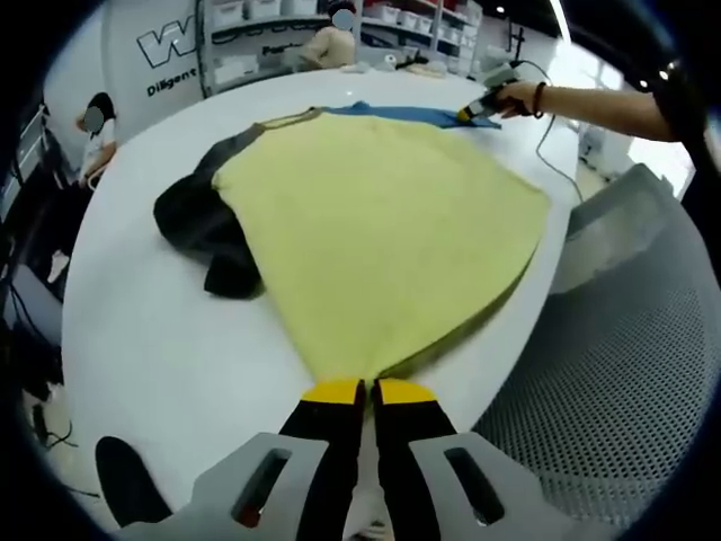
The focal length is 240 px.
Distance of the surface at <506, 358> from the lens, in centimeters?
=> approx. 13.5 centimeters
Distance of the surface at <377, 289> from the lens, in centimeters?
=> approx. 15.0 centimeters
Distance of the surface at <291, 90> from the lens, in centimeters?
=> approx. 53.8 centimeters
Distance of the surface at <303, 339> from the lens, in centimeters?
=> approx. 13.0 centimeters
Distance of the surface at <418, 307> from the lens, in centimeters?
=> approx. 14.4 centimeters
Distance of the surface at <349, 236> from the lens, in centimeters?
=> approx. 17.3 centimeters
